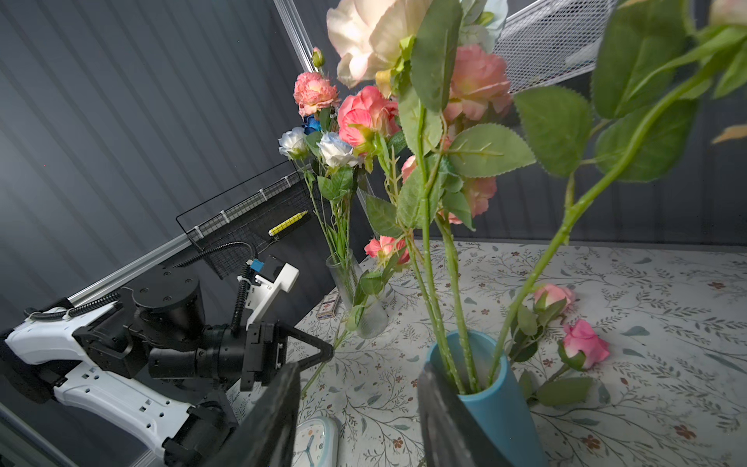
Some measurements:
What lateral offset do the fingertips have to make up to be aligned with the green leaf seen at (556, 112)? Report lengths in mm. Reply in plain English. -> Measured sideways from the fingers, the position of the green leaf seen at (556, 112) is 94 millimetres right.
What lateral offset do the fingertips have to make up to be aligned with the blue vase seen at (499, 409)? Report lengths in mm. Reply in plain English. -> Measured sideways from the fingers, the position of the blue vase seen at (499, 409) is 112 millimetres right.
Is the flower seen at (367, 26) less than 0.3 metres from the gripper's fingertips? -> yep
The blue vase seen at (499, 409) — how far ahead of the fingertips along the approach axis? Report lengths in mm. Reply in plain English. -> The fingertips would come level with the blue vase seen at (499, 409) after a forward move of 61 millimetres.
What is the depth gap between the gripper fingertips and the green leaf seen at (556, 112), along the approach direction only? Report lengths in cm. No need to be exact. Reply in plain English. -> Projected onto the approach axis, the distance from the fingertips to the green leaf seen at (556, 112) comes to 7 centimetres.
